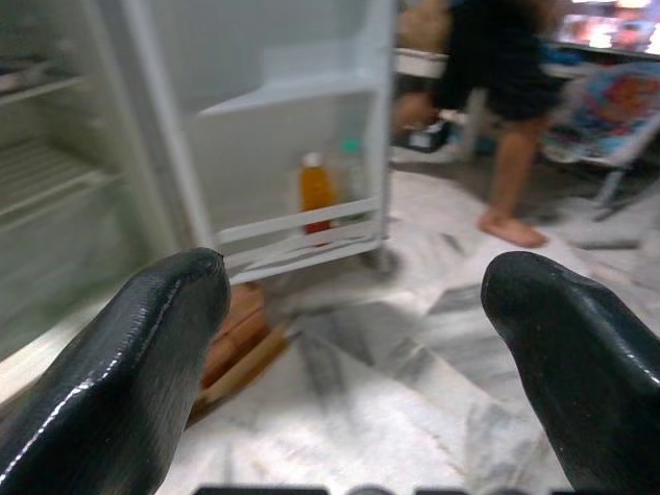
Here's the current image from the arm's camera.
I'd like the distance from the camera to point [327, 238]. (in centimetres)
86.1 centimetres

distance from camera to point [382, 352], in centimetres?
101.1 centimetres

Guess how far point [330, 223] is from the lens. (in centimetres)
86.5 centimetres

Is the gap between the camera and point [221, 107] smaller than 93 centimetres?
yes

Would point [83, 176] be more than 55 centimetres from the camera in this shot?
yes

